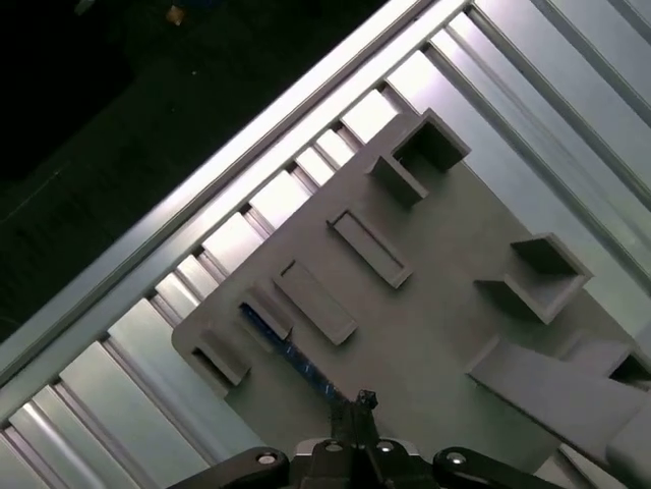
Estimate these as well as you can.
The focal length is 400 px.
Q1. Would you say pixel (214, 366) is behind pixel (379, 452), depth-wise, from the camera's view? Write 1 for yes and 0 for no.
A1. 1

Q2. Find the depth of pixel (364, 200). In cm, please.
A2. 25.1 centimeters

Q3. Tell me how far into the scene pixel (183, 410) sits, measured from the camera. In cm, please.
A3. 24.8 centimeters

